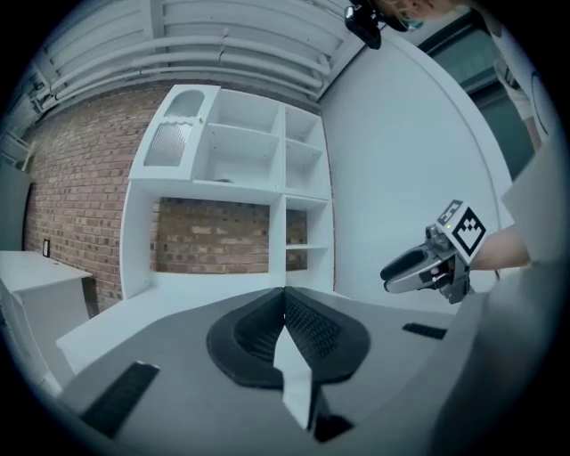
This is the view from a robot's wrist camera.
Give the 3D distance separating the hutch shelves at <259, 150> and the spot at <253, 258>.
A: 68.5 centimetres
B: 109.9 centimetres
A
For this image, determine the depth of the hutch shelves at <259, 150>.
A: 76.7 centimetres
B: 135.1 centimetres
A
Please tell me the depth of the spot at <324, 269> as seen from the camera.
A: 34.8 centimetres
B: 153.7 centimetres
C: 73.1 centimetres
C
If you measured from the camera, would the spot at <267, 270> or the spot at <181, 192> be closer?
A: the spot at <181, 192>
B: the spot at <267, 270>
A
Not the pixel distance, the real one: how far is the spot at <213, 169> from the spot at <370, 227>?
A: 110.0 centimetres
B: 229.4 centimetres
A
